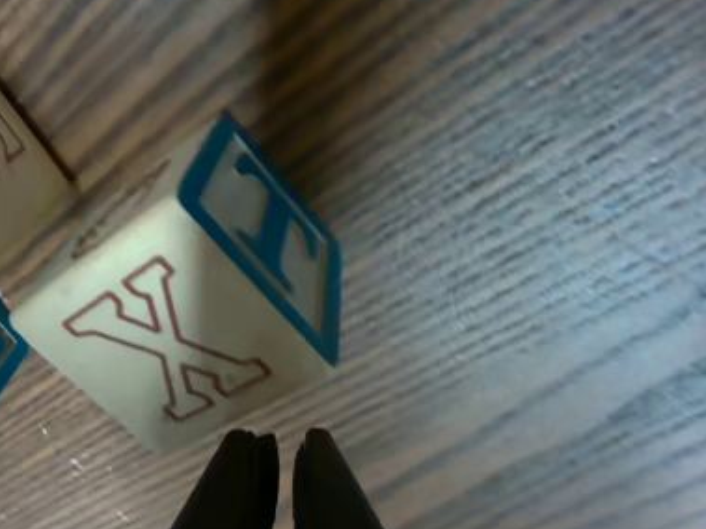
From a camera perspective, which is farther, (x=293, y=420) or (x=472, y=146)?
(x=293, y=420)

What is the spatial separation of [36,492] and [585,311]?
12.6cm

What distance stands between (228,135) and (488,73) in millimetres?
36

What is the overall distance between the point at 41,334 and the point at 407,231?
5.5 cm

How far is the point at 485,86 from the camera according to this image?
85 mm

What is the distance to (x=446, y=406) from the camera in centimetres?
11.7

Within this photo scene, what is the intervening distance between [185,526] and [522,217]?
6.4 cm

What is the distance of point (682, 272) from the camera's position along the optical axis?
100 millimetres

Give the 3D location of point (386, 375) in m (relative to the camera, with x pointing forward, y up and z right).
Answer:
(0.113, -0.020, 0.006)

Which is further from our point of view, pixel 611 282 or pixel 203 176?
pixel 611 282

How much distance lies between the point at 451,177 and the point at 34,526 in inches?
5.22

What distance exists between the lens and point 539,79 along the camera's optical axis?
0.09 m

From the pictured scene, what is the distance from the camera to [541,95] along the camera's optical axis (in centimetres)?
8.6

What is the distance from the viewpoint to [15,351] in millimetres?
105

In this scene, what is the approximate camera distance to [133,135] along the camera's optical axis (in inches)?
3.48

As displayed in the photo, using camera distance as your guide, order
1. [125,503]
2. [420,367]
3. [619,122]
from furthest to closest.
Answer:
[125,503] > [420,367] > [619,122]

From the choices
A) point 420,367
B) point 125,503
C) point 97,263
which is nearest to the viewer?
point 97,263

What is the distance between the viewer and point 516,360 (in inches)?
4.34

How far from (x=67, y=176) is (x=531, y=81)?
0.07 m

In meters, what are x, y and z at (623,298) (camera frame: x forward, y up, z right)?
(0.103, -0.005, 0.042)

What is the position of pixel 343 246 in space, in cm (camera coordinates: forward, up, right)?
(9.9, 0.3, -0.2)

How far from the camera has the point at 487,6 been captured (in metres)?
0.08

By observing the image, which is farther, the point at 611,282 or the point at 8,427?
the point at 8,427
